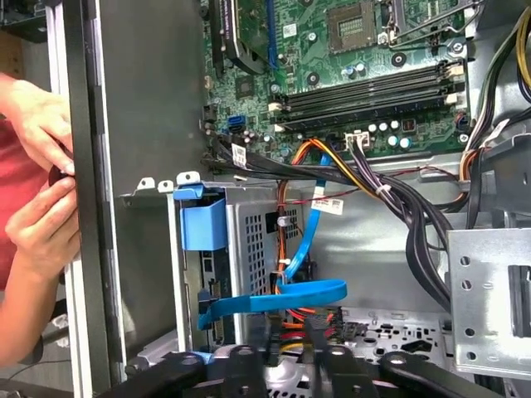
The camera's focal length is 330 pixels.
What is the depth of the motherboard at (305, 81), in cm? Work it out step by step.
Physical size: about 24.5 cm
Opposite edges: (205, 81), (465, 81)
Size in the image = 465 - 205 = 260 px
Distance = focal length * physical size / size in the image = 330 * 24.5 / 260 = 31.1 cm
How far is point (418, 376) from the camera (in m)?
0.099
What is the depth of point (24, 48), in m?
1.878
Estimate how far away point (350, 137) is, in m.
0.278
